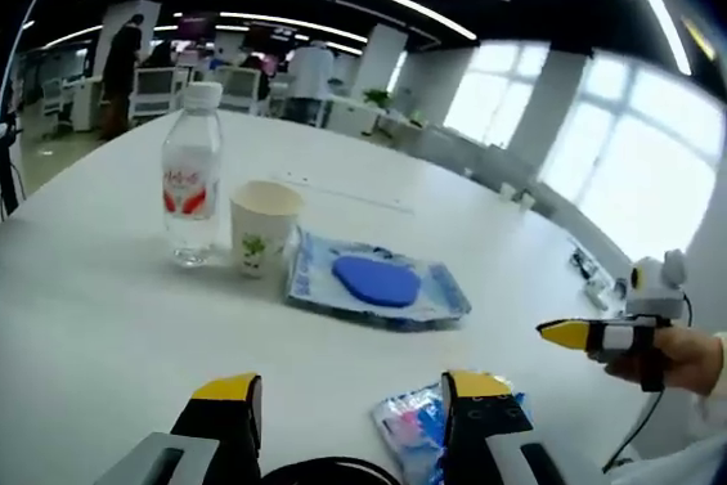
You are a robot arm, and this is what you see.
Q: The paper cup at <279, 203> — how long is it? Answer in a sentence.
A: It's about 3.8 inches long.
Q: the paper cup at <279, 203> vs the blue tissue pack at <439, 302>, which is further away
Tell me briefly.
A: Looks like the blue tissue pack.
